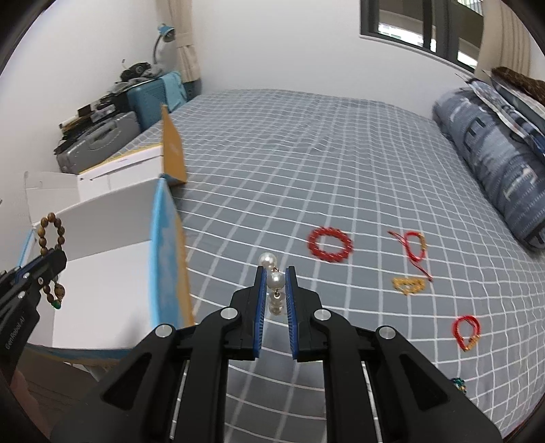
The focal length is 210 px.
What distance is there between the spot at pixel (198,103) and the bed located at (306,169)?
86.8 cm
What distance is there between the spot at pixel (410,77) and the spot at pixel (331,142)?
72.0 cm
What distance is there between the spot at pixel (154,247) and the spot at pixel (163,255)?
2.0 cm
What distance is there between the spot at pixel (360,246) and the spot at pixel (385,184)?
24.2 cm
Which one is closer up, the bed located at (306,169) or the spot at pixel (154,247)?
the spot at pixel (154,247)
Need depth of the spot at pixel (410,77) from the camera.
72.3 cm
